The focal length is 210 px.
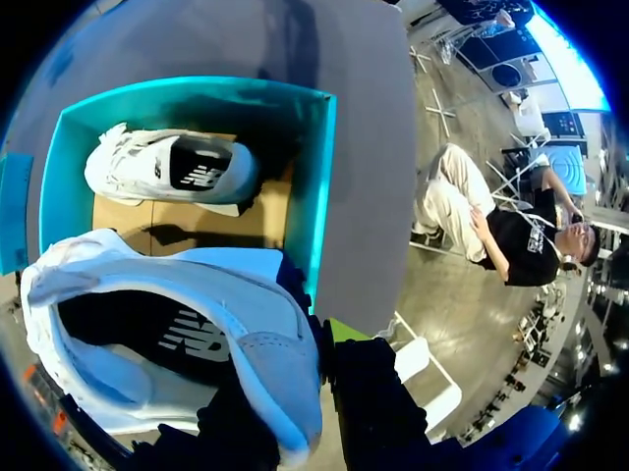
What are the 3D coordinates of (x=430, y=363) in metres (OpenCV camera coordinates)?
(1.276, 1.337, 1.690)

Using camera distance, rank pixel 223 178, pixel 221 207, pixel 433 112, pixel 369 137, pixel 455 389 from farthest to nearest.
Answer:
1. pixel 433 112
2. pixel 455 389
3. pixel 369 137
4. pixel 221 207
5. pixel 223 178

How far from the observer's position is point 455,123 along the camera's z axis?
1360 mm

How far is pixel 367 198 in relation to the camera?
33.9cm

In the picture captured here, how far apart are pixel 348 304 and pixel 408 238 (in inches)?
6.75

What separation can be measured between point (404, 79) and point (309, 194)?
16.06 inches

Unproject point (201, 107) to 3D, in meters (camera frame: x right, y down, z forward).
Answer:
(-0.126, -0.151, 0.175)

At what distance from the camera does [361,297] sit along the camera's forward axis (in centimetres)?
36.1

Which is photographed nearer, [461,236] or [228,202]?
[228,202]

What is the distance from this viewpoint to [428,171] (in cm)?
97.0

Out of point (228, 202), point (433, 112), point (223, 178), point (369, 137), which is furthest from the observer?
point (433, 112)

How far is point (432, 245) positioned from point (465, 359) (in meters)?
2.227

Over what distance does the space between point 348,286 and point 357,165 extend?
0.206 metres

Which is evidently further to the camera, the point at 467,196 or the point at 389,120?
the point at 467,196

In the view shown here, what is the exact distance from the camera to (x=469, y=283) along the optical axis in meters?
1.650

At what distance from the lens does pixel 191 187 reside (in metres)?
0.211

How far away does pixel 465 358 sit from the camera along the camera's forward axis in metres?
1.944

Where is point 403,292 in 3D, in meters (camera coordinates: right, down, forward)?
(0.664, 0.387, 1.392)

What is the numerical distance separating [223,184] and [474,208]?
1.077m

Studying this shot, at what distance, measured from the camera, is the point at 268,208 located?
0.291 metres

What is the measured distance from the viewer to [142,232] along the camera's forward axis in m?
0.239

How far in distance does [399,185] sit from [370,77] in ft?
0.776

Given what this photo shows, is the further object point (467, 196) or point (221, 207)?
point (467, 196)
